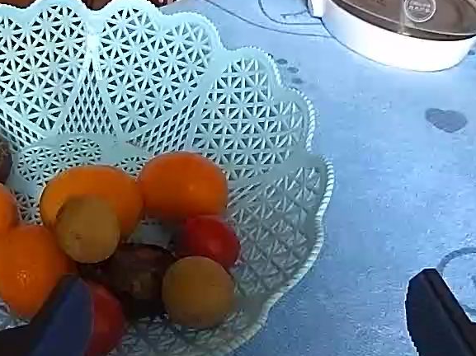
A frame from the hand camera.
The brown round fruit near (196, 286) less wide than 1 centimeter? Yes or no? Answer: no
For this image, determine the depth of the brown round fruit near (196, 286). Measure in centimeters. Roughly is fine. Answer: 17
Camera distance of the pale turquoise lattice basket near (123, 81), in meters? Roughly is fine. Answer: 0.28
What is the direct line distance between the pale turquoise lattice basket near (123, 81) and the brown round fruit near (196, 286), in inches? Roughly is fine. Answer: 6
